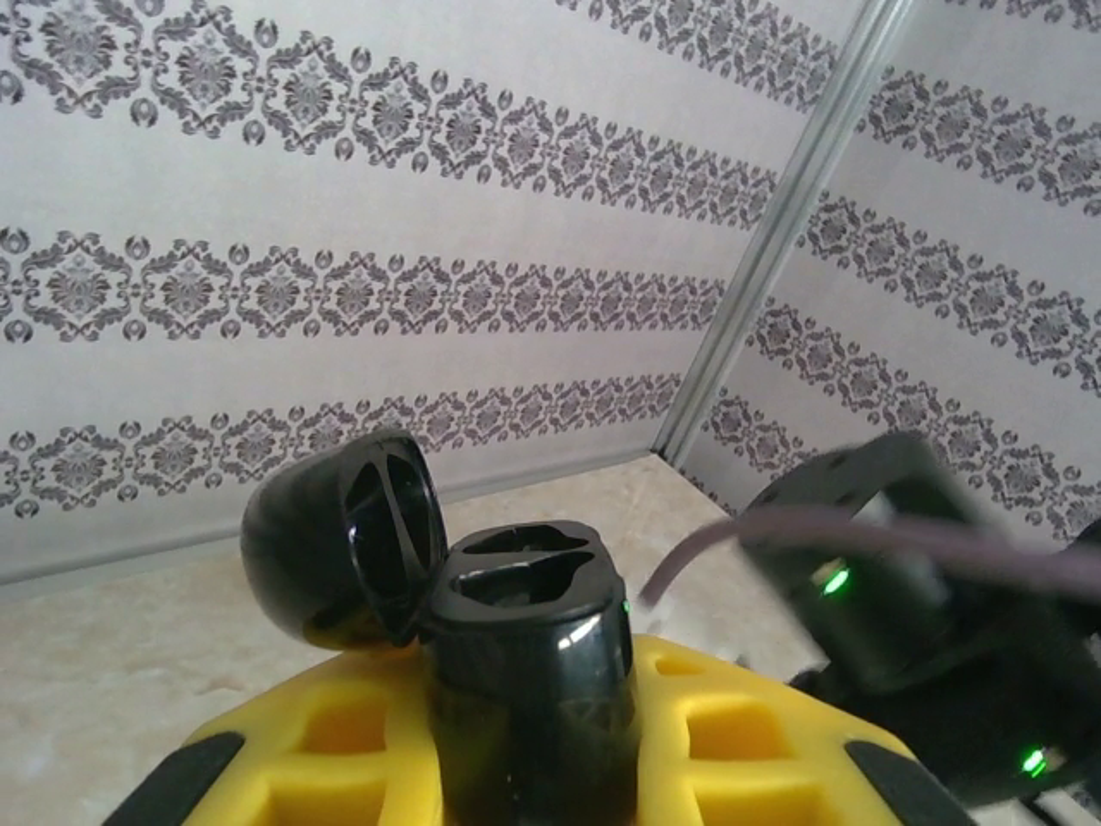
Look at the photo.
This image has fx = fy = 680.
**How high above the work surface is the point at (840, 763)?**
About 35.9 centimetres.

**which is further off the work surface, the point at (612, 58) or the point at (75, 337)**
The point at (612, 58).

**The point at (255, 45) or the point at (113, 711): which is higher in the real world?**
The point at (255, 45).

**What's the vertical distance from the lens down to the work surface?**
About 40.3 centimetres.

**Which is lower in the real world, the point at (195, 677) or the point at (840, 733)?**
The point at (195, 677).

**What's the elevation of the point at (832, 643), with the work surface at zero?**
About 27.6 centimetres.

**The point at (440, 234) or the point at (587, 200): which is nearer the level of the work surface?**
The point at (440, 234).

